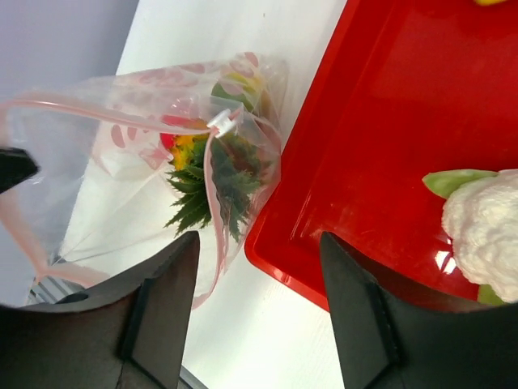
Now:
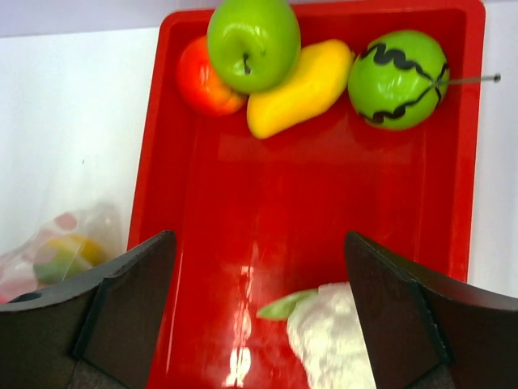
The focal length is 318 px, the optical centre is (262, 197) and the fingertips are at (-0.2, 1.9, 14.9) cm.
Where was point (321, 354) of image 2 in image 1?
[494, 224]
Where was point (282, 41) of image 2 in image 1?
out of view
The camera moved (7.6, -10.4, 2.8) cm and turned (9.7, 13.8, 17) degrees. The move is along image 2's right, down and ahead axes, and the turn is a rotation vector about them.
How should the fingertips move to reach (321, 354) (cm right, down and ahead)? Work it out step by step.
In image 1: (494, 224)
Lens distortion: small
Without the rotation = (494, 224) rotated by (-9.7, -13.8, -17) degrees = (400, 221)
Parallax in y = 221 - 354 = -133 px
Pixels from centre = 221 - 197 = 24 px
Depth = (focal length · move down - pixels from centre · move ahead) / parallax = (318 · (-10.4) - 24 · 2.8) / (-133) = (-3307.2 - 67.2) / (-133) = -3374.4 / (-133) = 25.4 cm
Right of the camera = (x - centre x) · depth / focal length = (321 - 262) · 25.4 / 318 = 4.7 cm
Down from the camera = (y - centre y) · depth / focal length = (354 - 197) · 25.4 / 318 = 12.5 cm
From the fingertips = (right, down, depth) - fingertips = (4.7, 12.5, 25.4) - (-0.2, 1.9, 14.9) = (4.9, 10.6, 10.5) cm
If I closed now, would that point be between the fingertips? no
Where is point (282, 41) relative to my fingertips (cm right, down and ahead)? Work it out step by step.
In image 1: out of view, so can't triangulate
Depth by eye ≈ 24.3 cm
Right of the camera = (x - centre x) · depth / focal length = (282 - 262) · 24.3 / 318 = 1.5 cm
Down from the camera = (y - centre y) · depth / focal length = (41 - 197) · 24.3 / 318 = -11.9 cm
From the fingertips = (right, down, depth) - fingertips = (1.5, -11.9, 24.3) - (-0.2, 1.9, 14.9) = (1.7, -13.8, 9.4) cm
If I closed now, would that point be between the fingertips? no
